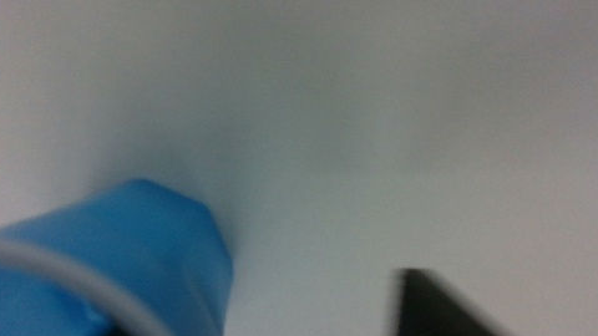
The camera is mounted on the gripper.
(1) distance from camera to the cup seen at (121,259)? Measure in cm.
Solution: 14.2
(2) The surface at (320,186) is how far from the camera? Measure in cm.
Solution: 14.7
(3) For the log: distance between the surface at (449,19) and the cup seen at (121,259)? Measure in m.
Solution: 0.100
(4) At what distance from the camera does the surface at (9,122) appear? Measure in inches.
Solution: 5.7
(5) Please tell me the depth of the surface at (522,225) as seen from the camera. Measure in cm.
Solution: 14.8
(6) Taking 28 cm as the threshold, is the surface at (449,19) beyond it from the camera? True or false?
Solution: false
